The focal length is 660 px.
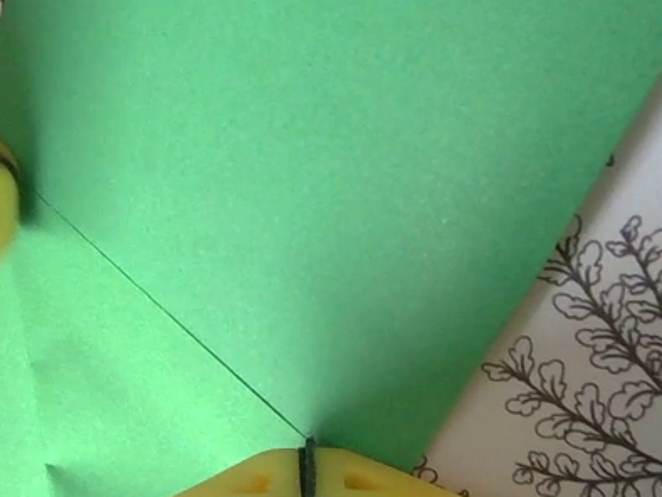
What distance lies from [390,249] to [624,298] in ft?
0.088

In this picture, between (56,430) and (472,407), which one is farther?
(56,430)

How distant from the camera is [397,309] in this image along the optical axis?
83 mm

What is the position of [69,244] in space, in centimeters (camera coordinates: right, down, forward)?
(-4.6, -0.1, 11.2)

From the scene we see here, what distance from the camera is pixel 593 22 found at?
0.218 ft

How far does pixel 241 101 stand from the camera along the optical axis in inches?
3.50

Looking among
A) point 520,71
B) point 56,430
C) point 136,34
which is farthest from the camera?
point 56,430

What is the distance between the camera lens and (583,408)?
0.075 metres

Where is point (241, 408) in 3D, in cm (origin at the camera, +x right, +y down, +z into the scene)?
(-1.4, 2.4, 9.9)

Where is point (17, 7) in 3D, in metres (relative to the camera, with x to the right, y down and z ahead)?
(-0.054, -0.041, 0.108)

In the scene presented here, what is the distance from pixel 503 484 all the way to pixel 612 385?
1.9 cm

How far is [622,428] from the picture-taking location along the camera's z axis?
73 millimetres

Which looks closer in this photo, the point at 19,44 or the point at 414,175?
the point at 414,175

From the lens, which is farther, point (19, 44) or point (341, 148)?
point (19, 44)

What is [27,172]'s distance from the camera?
0.374ft

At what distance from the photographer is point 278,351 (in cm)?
9.4

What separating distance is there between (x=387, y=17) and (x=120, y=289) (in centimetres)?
6.2

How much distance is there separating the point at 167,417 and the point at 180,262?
2.7 centimetres

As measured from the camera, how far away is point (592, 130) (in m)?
0.069

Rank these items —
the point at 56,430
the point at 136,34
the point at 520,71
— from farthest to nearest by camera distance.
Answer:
the point at 56,430, the point at 136,34, the point at 520,71

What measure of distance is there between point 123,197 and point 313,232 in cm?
3.5

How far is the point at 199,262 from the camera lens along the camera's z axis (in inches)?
3.85

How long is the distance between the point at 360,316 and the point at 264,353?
17mm
